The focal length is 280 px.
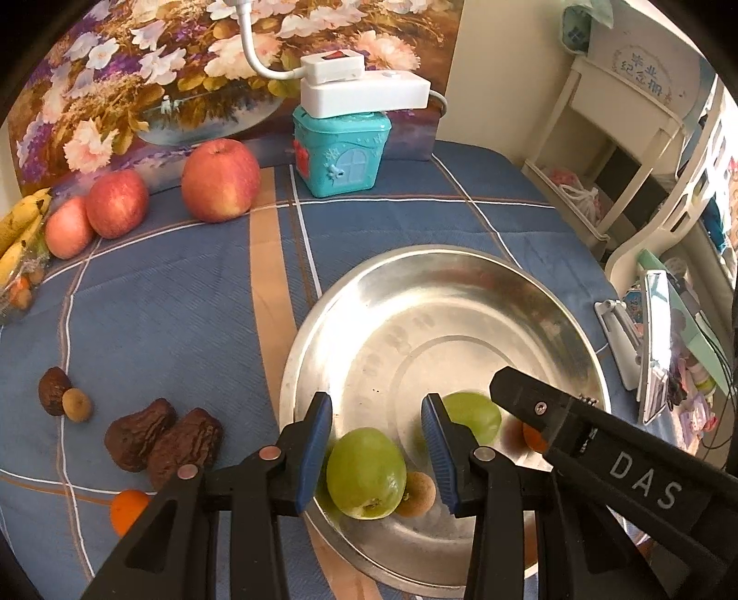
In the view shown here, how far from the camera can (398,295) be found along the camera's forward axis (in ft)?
0.656

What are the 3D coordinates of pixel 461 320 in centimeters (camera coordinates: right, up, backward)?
(6.8, 0.3, -21.1)

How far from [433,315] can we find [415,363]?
0.137ft

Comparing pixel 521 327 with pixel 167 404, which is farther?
pixel 521 327

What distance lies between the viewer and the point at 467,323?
211 mm

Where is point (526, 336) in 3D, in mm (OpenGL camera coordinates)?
(128, -10, -211)

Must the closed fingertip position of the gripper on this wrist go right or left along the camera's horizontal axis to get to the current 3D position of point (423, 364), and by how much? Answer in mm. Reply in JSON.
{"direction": "right", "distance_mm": 34}

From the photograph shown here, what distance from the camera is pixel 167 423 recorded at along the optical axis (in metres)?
0.129

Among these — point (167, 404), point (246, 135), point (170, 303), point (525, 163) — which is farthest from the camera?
point (525, 163)

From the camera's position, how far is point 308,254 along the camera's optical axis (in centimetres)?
21.1

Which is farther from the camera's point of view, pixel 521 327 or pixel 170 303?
pixel 521 327

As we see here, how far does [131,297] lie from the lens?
0.545ft

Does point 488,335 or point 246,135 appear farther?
point 246,135

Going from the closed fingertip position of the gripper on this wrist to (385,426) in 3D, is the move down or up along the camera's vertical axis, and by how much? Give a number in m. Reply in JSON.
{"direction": "down", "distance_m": 0.027}

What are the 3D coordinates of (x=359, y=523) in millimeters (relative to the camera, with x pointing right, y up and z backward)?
(-7, -103, -121)

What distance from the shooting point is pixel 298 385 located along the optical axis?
0.455 feet

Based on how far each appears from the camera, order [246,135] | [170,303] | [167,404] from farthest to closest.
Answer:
1. [246,135]
2. [170,303]
3. [167,404]

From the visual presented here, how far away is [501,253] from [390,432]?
0.689ft

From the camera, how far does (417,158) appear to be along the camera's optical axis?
13.02 inches

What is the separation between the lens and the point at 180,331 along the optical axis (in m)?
0.164

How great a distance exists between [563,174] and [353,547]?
2.006ft

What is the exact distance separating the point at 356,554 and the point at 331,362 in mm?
109

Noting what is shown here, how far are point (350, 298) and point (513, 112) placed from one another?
48.3cm

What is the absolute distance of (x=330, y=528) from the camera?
10.5 cm

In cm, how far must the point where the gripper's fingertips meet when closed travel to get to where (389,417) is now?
4.4

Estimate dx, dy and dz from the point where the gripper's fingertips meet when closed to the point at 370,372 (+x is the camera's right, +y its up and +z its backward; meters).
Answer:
(-0.002, 0.004, -0.049)

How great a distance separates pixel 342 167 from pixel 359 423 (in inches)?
8.66
